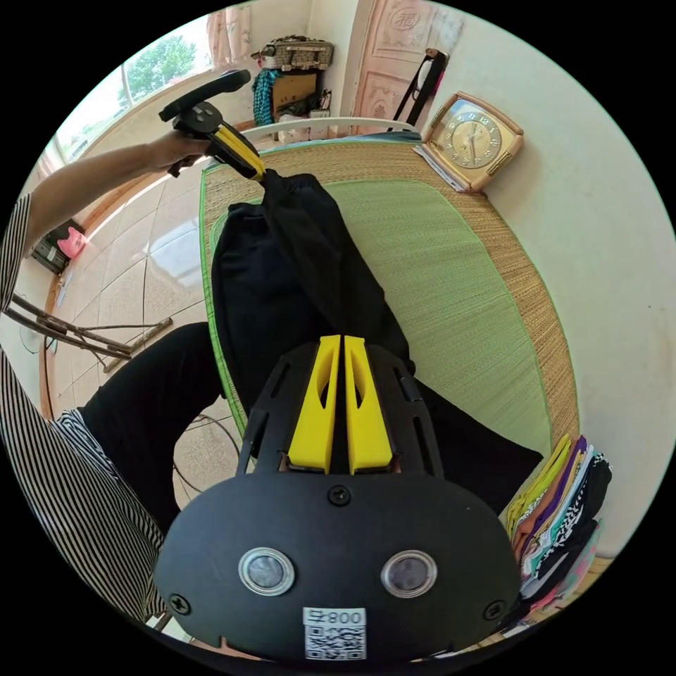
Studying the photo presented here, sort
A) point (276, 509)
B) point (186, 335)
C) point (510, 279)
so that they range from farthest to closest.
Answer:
1. point (510, 279)
2. point (186, 335)
3. point (276, 509)

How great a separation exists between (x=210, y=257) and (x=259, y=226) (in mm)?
103

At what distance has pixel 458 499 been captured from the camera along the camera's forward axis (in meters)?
0.04

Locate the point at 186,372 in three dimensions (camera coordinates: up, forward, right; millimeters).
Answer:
(-43, 245, -238)

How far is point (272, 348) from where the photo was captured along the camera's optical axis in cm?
25.6

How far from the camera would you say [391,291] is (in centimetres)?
31.4

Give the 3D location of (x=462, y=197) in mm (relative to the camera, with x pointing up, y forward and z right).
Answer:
(419, 405, 346)

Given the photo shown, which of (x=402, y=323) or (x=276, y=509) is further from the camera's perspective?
(x=402, y=323)

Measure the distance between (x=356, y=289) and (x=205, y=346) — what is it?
25.3cm

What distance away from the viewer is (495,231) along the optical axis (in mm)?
391

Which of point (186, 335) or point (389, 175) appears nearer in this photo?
point (186, 335)

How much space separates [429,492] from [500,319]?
431 millimetres

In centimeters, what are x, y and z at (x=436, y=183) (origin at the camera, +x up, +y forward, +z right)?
(45.0, 40.4, 26.4)

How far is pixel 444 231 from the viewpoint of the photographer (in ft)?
1.18

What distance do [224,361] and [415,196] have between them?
525mm

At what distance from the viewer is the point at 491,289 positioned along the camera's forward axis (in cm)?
34.4

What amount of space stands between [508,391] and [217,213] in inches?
27.28

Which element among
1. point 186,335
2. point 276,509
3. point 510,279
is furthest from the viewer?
point 510,279

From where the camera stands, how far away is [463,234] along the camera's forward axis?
1.206ft

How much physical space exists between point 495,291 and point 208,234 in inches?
23.71

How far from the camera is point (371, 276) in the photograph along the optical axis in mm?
291

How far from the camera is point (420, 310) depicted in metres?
0.31

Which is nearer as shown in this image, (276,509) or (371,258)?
(276,509)
